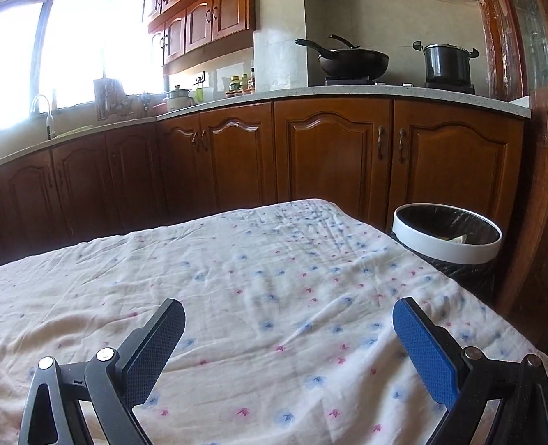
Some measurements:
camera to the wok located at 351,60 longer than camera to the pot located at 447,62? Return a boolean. true
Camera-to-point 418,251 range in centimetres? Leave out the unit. 32.7
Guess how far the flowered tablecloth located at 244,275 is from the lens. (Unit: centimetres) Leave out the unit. 31.1
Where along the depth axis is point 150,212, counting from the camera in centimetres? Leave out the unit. 152.5
